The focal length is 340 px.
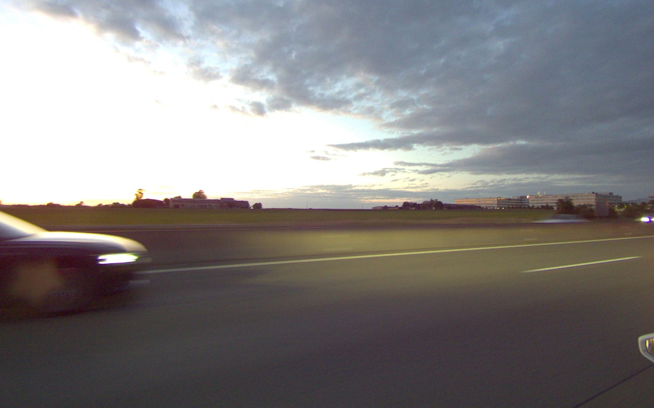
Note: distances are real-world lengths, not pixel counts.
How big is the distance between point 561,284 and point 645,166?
8077 millimetres

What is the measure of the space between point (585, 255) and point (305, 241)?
31.4ft

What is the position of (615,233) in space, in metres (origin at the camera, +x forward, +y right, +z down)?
(20.33, 17.31, 1.69)

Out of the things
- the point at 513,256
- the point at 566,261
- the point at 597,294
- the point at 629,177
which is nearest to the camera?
the point at 597,294

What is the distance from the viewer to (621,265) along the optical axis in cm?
948

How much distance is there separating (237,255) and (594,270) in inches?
362

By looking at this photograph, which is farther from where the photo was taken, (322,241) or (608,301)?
(322,241)

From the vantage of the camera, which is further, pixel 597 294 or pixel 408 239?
pixel 408 239

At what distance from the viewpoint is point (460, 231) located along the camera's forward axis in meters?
13.9

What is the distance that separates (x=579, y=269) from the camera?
8753 millimetres

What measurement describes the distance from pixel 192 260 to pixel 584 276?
9.31 m

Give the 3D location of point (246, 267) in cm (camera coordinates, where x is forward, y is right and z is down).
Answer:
(811, -192, 144)

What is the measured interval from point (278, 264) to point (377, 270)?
2.53 meters

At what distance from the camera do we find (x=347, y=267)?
838cm

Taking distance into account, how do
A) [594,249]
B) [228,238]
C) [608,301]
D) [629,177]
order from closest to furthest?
[608,301]
[228,238]
[629,177]
[594,249]

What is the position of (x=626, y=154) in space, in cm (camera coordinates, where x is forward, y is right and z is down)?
(1185, 1047, -167)

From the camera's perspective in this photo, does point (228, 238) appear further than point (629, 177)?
No

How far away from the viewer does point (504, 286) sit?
6.64 meters

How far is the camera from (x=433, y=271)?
7967 millimetres

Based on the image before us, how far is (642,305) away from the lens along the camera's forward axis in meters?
5.49

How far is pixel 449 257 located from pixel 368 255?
2508mm

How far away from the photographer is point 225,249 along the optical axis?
9.12m

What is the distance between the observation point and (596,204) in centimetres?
6673
